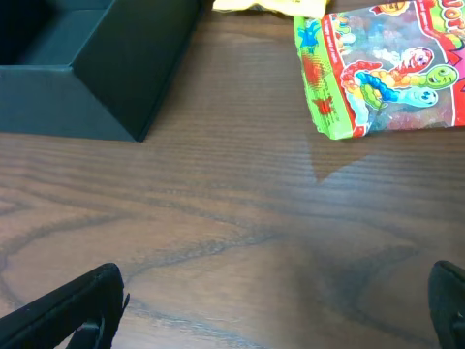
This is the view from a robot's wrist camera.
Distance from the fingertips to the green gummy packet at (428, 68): 0.187 m.
